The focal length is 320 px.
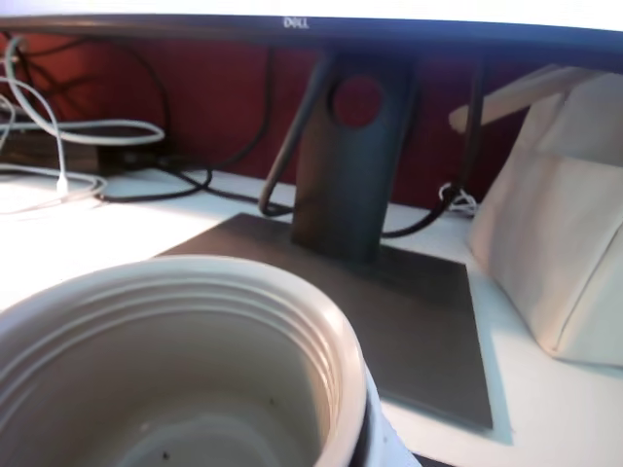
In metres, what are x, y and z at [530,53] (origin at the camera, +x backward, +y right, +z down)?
(-0.126, 0.086, -0.075)

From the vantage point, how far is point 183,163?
1.677 ft

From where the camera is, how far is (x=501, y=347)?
0.187 metres

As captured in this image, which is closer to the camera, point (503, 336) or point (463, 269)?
point (503, 336)

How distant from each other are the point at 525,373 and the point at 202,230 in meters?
0.265

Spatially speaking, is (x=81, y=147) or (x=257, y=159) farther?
(x=257, y=159)

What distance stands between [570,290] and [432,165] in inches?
11.57

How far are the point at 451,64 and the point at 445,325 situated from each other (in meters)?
0.345

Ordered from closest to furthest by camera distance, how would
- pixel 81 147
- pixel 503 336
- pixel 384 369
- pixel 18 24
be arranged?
pixel 384 369
pixel 503 336
pixel 18 24
pixel 81 147

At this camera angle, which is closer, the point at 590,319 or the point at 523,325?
the point at 590,319

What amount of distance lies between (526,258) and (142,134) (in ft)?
1.704

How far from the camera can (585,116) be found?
20.6cm

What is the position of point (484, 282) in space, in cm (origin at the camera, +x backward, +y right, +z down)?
(-26.2, 13.8, 3.3)

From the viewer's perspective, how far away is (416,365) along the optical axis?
161 millimetres

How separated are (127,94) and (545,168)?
1.921 feet

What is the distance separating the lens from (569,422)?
141 mm

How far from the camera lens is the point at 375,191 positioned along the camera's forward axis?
0.240 metres

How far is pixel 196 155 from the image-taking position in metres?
0.529

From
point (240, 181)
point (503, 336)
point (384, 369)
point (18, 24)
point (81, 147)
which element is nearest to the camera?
point (384, 369)

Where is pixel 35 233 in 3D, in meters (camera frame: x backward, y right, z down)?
(-0.261, -0.228, -0.007)

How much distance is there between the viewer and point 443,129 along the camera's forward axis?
419mm

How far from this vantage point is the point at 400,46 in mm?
146

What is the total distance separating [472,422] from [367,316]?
76 mm
